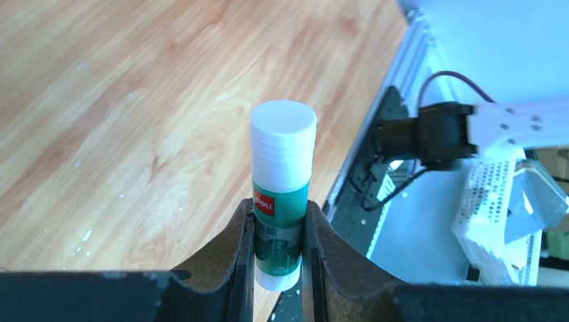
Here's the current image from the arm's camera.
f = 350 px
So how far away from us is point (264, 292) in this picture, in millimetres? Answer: About 378 millimetres.
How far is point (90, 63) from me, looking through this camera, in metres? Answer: About 0.266 metres.
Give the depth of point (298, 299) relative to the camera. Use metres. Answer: About 0.408 metres.
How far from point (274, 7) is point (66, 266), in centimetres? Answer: About 33.4 centimetres.
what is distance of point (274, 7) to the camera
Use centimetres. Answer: About 40.5 centimetres.
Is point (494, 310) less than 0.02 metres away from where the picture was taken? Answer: No.
